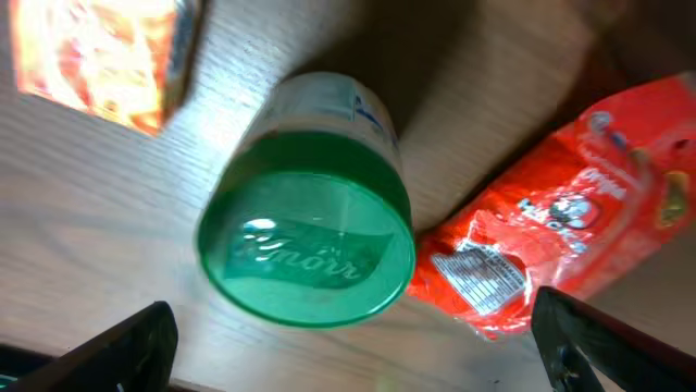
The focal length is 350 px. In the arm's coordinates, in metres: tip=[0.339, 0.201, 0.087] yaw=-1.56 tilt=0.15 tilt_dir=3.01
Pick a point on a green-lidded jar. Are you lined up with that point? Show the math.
Green-lidded jar: pixel (308, 250)
Going straight down, the gripper lands at: (345, 275)
Offset right in the image ≈ -0.011 m
Offset up in the image ≈ 0.009 m
Image right, in the arm's axes = (cos(yaw), sin(yaw)) = (cos(-1.56), sin(-1.56)) = (0.011, -1.000)
Image up, in the arm's axes = (-sin(yaw), cos(yaw)) = (1.000, 0.011)
Move = offset right × image right + offset up × image up = -0.011 × (0.011, -1.000) + 0.009 × (1.000, 0.011) = (0.009, 0.011) m
Goal = tip + move = (0.339, 0.201) + (0.009, 0.011) = (0.348, 0.212) m
Length of the move = √(0.009² + 0.011²) = 0.014 m
Lined up (within 0.02 m)? 0.014 < 0.02, so yes
